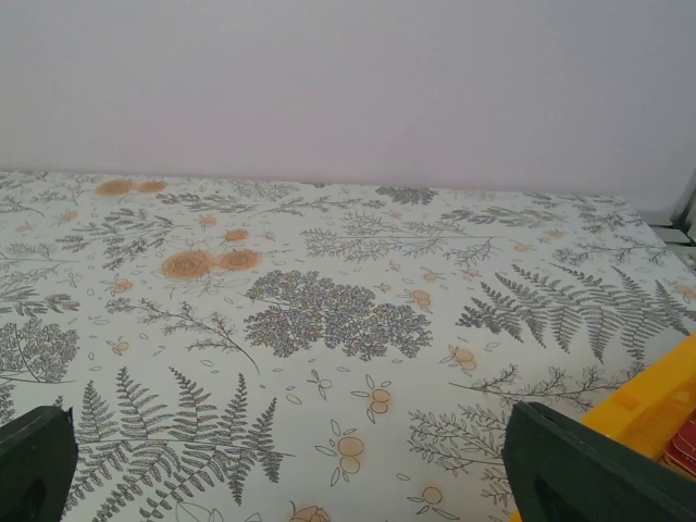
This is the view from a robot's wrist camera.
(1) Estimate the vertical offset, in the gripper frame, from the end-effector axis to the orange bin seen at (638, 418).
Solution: Move the gripper 4.7 cm down.
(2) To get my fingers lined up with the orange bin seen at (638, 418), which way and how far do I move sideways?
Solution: 12.2 cm to the right.
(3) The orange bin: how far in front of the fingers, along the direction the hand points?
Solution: It's 5.6 cm.
